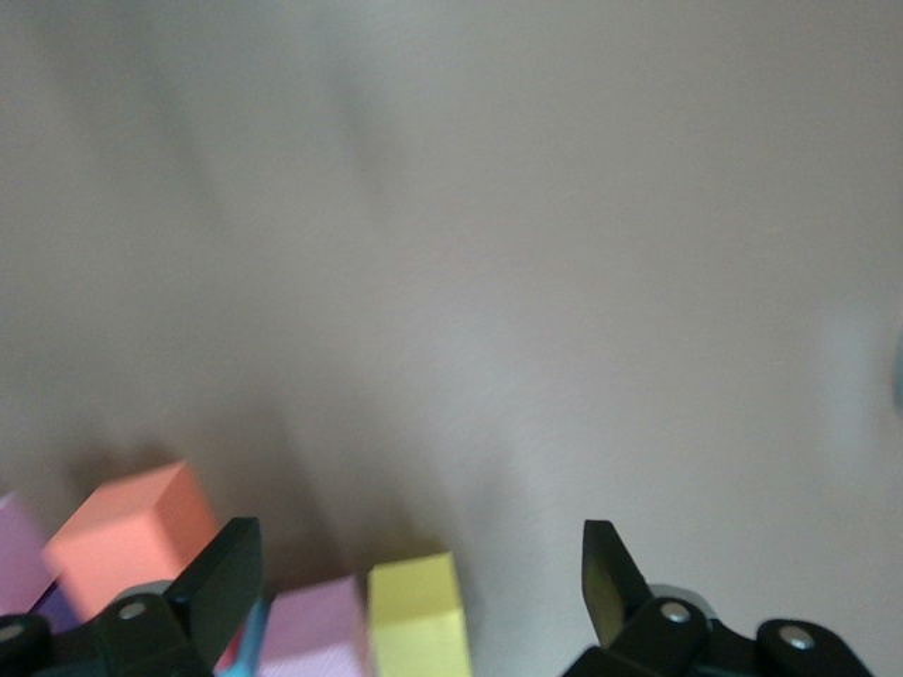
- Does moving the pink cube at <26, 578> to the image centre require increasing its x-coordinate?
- yes
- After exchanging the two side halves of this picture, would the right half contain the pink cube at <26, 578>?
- yes
